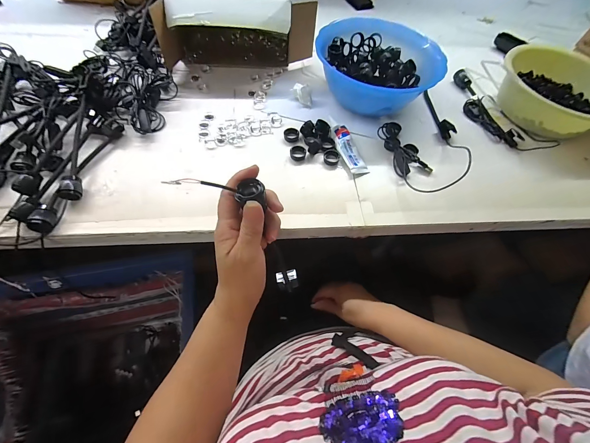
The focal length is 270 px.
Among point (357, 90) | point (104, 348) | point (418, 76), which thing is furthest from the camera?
point (104, 348)

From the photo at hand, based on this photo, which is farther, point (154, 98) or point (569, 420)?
point (154, 98)

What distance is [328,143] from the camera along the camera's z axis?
1.630ft

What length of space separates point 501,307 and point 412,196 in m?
0.476

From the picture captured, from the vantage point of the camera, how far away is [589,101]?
0.577 m

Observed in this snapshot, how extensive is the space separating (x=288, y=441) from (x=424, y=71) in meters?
0.633

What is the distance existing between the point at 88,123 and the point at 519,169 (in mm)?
792

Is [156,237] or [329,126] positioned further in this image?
[329,126]

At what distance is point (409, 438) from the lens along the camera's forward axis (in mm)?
204

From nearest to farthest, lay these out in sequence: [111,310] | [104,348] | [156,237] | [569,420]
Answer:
[569,420]
[156,237]
[111,310]
[104,348]

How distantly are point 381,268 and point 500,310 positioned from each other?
48.7 centimetres

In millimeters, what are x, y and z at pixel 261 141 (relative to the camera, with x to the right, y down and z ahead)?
(-62, -148, 498)

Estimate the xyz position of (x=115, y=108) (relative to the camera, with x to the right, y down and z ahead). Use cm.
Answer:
(-33.9, -21.3, 50.9)

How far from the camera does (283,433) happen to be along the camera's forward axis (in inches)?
8.47

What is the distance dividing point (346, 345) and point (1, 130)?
648mm

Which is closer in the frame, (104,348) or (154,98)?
(154,98)

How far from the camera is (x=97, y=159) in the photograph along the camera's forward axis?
454 mm

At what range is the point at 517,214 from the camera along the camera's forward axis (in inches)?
20.71

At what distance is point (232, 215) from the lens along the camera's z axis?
0.252m

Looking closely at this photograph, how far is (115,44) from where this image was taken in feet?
1.978

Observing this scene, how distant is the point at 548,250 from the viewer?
2.201ft

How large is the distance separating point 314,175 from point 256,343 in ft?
1.158

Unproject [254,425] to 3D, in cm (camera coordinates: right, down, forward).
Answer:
(-3.3, 16.9, 22.4)
